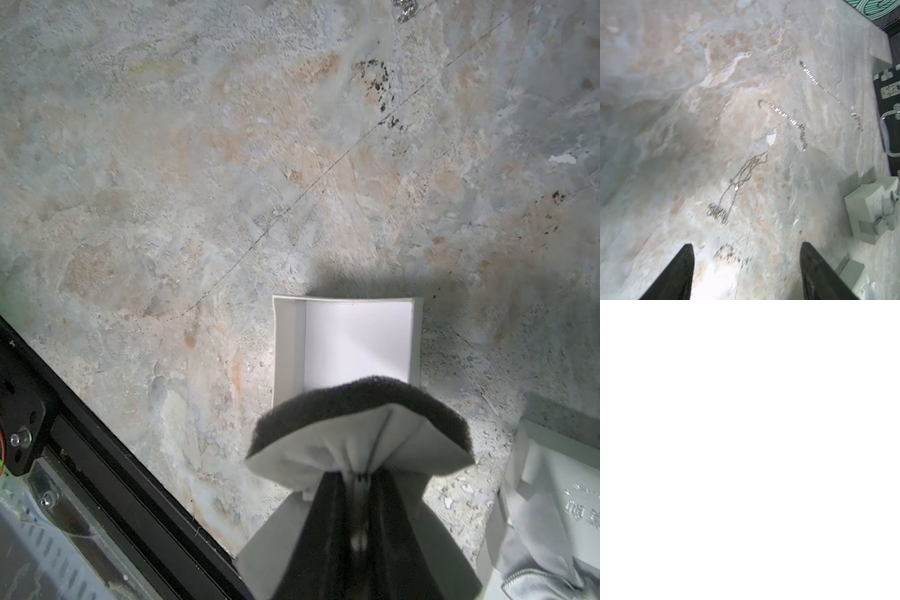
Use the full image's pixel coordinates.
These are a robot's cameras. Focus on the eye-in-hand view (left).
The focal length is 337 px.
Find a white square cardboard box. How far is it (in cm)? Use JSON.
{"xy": [354, 342], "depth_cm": 19.1}
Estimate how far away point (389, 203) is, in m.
0.185
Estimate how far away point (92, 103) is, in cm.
25.7
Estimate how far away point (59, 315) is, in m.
0.266
